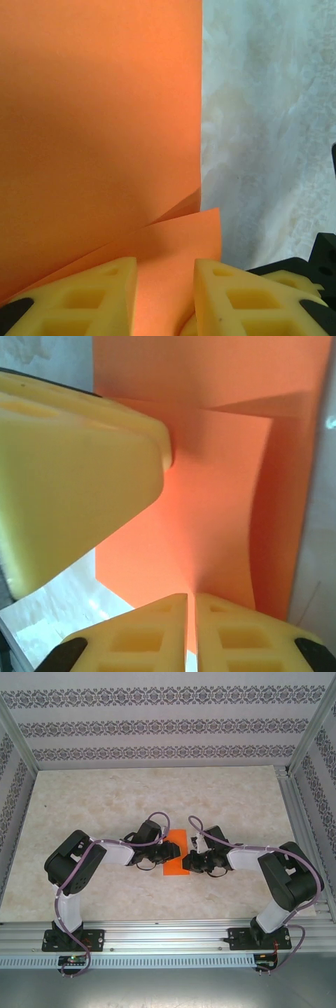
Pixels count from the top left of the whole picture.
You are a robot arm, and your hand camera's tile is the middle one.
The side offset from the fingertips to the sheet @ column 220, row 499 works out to 8 millimeters to the right.
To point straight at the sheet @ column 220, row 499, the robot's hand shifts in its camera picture up.
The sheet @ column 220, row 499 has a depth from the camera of 88 millimeters.
